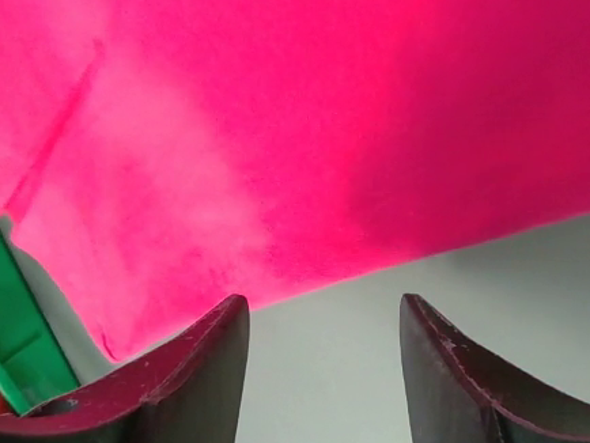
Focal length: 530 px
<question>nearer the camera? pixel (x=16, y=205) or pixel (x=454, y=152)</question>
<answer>pixel (x=454, y=152)</answer>
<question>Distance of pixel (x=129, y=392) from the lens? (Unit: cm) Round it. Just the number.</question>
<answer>8</answer>
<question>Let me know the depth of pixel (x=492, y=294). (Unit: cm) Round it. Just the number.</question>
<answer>15</answer>
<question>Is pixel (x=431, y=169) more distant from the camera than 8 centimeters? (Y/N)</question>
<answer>Y</answer>
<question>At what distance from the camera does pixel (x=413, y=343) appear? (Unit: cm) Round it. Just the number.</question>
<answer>12</answer>
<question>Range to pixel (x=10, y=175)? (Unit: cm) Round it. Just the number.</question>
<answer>33</answer>
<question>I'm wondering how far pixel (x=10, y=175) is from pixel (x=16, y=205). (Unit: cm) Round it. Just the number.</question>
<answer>3</answer>
